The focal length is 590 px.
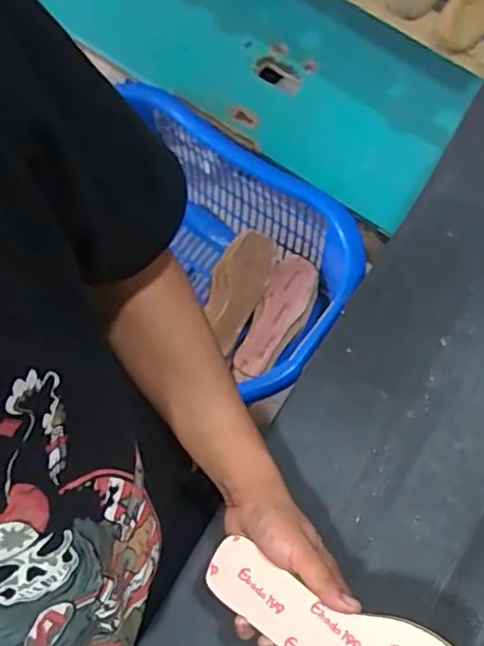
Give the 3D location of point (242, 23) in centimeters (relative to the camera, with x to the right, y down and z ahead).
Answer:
(1.7, -52.3, 119.7)

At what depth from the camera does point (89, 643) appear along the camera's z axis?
375mm

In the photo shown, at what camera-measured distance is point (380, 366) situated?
0.611 m

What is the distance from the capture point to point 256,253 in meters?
1.098

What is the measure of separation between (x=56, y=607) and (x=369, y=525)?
0.318 metres

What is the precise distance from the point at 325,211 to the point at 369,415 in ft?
1.545

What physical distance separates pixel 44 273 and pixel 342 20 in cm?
101.1

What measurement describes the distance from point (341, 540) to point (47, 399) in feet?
1.183

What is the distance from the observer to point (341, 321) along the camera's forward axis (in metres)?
0.637

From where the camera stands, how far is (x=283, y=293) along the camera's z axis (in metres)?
1.084

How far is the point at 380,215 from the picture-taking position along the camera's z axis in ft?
3.436

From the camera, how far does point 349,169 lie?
1.087 metres

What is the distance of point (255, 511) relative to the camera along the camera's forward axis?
0.457m

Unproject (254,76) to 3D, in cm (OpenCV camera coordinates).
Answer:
(3.7, -41.7, 114.1)

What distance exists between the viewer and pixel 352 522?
1.800 feet

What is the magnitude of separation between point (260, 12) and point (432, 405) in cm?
90.7

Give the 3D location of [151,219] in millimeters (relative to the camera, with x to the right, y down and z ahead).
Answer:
(-52, -59, 400)

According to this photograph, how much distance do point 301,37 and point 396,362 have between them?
2.611 ft
